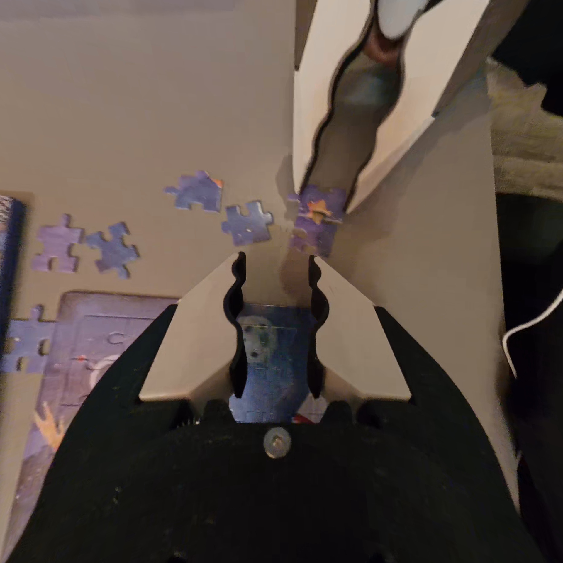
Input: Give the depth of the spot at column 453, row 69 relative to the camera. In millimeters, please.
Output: around 108 millimeters
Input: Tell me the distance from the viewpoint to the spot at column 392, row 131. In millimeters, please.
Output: around 126 millimeters
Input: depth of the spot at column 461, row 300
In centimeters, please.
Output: around 17.7 centimeters
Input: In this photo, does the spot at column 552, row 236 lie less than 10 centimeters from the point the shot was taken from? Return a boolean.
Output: false
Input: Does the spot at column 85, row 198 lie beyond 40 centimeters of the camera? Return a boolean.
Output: false
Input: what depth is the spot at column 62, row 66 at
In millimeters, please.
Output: around 187 millimeters
